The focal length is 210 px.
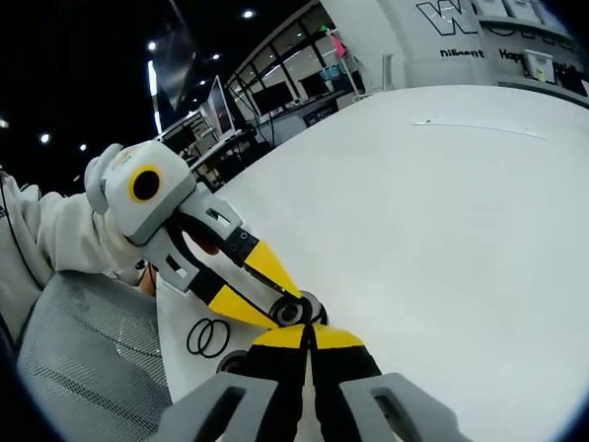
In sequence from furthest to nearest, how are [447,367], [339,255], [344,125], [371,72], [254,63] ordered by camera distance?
1. [254,63]
2. [371,72]
3. [344,125]
4. [339,255]
5. [447,367]

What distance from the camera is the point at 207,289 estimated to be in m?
0.13

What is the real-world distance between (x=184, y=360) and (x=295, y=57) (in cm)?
433.7

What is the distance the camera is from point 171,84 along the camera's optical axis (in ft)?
2.16

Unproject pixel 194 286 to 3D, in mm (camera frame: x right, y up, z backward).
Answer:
(-71, -46, -131)

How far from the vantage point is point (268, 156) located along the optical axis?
643 millimetres

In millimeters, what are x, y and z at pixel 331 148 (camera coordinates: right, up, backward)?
(78, 158, -430)

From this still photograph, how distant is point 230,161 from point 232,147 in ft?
9.55

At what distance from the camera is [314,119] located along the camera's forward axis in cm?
202.6

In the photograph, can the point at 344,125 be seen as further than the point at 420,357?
Yes

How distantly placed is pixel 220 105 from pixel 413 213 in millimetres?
806

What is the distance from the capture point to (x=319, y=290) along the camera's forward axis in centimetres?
16.3

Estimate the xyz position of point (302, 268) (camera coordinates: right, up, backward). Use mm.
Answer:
(7, -45, -191)

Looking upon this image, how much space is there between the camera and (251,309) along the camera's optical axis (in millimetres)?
127

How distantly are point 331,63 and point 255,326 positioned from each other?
3760mm

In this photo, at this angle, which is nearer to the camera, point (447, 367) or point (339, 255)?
point (447, 367)

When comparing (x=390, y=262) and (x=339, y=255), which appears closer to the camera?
(x=390, y=262)

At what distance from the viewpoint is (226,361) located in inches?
4.75

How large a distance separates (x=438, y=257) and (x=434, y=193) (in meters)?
0.08

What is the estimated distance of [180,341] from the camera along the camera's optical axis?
181 millimetres

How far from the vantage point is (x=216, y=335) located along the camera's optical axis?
0.17 meters

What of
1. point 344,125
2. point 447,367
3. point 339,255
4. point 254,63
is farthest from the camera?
point 254,63

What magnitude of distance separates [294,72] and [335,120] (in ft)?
12.17
